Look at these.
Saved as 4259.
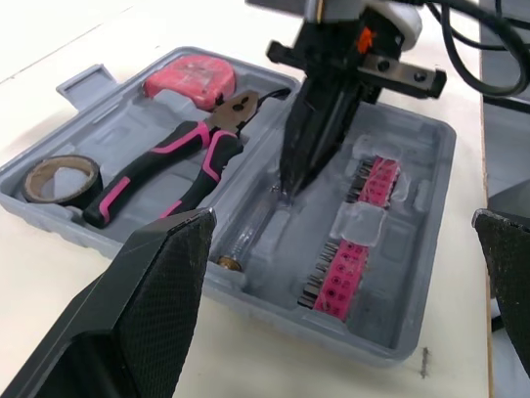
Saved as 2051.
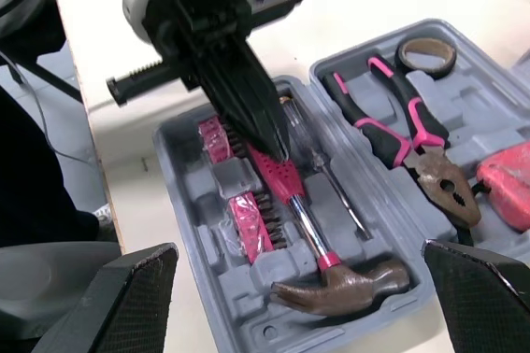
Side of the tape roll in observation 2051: right.
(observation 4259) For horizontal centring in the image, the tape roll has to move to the right.
